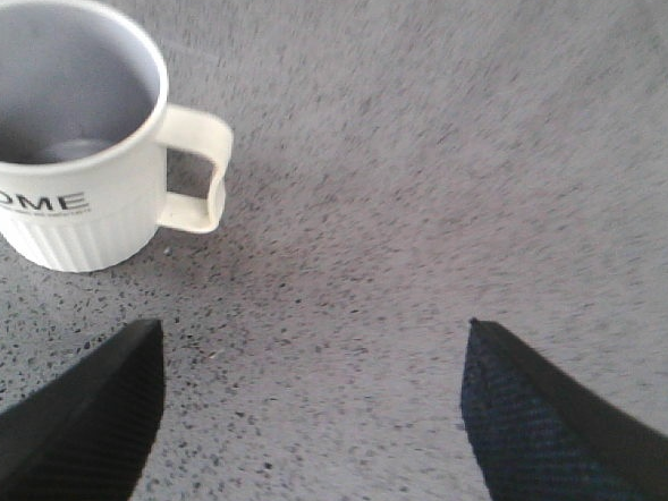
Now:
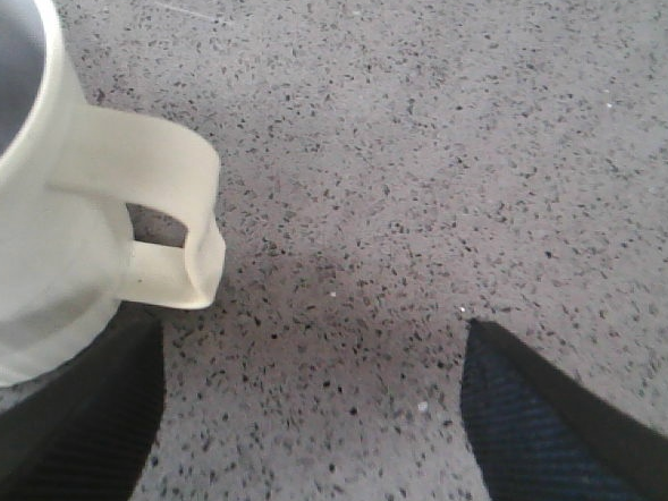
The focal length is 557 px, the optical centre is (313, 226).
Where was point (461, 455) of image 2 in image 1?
[359, 330]
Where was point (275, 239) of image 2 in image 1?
[252, 201]
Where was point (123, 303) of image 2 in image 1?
[159, 228]
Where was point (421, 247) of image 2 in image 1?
[344, 212]
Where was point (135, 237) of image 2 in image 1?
[168, 189]
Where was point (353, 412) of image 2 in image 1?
[296, 302]
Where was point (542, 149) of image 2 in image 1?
[426, 158]
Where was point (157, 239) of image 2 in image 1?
[178, 196]
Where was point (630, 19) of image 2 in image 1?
[493, 80]
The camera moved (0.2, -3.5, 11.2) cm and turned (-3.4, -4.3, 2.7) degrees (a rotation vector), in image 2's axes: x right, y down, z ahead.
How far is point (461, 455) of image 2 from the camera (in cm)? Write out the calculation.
In image 1: (359, 330)
Lens distortion: small
With the camera's turn undone = (359, 330) rotated by (3.4, 4.3, -2.7) degrees = (405, 294)
Parallax in y = 294 - 455 = -161 px
Pixels from centre = 294 - 226 = 68 px
Depth = (focal length × move down - pixels from centre × move ahead) / parallax = (557 × (-3.5) - 68 × 11.2) / (-161) = (-1949.5 - 761.6) / (-161) = -2711.1 / (-161) = 16.8 cm
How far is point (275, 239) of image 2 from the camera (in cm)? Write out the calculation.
In image 1: (252, 201)
Lens distortion: small
With the camera's turn undone = (252, 201) rotated by (3.4, 4.3, -2.7) degrees = (292, 170)
Parallax in y = 170 - 239 = -69 px
Pixels from centre = 170 - 226 = -56 px
Depth = (focal length × move down - pixels from centre × move ahead) / parallax = (557 × (-3.5) - (-56) × 11.2) / (-69) = (-1949.5 - (-627.2)) / (-69) = -1322.3 / (-69) = 19.2 cm
